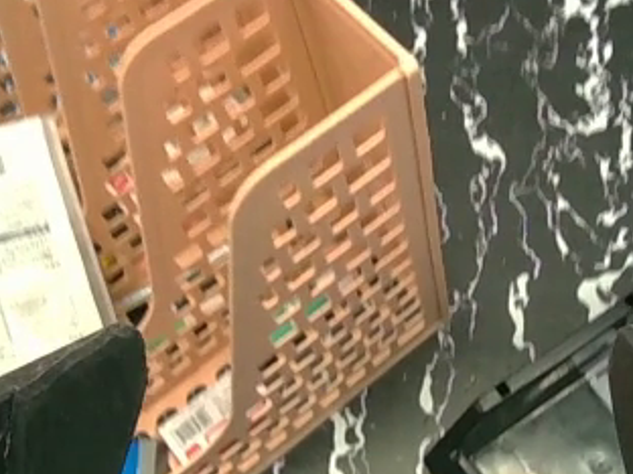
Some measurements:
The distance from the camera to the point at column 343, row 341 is 43.8 cm.
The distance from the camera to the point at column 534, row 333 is 51.2 cm.
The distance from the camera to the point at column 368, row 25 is 29.6 cm.
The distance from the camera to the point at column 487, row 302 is 52.7 cm.
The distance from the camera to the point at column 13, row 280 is 49.0 cm.
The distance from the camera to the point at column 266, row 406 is 43.9 cm.
